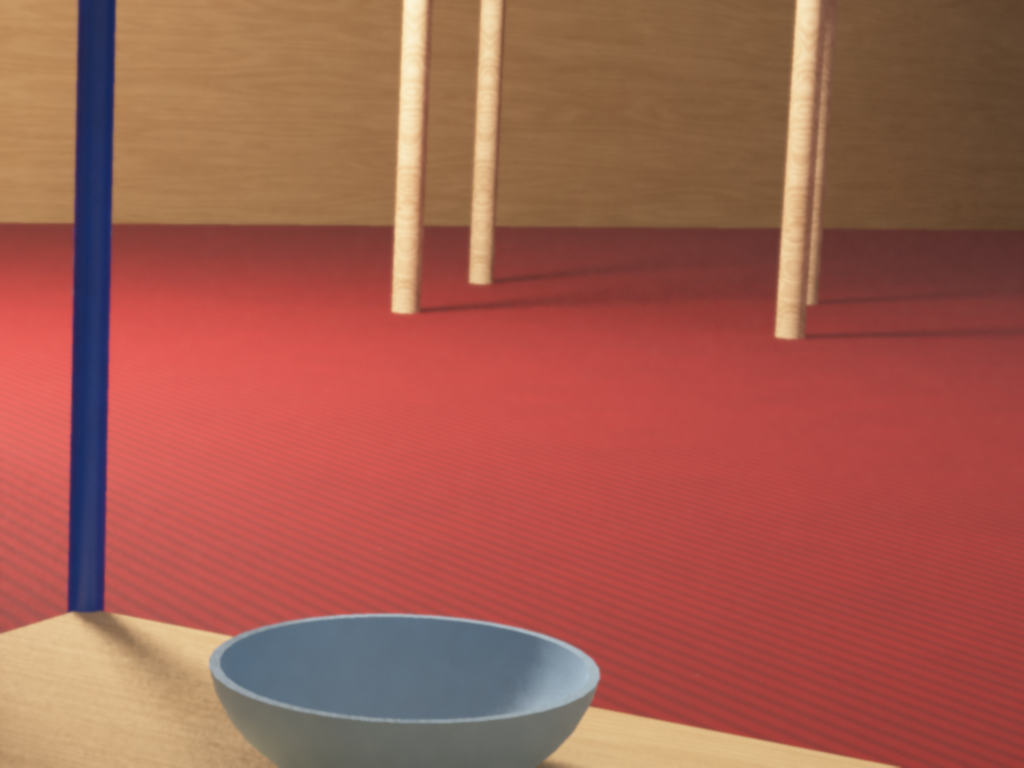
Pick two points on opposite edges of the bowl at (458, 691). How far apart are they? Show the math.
Physical size ≈ 10.3 cm
Endpoints: (215, 691), (595, 691)
Size in the image = 595 - 215 = 380 px
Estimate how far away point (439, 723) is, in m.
0.510
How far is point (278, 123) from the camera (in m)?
3.248
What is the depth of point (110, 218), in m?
0.714
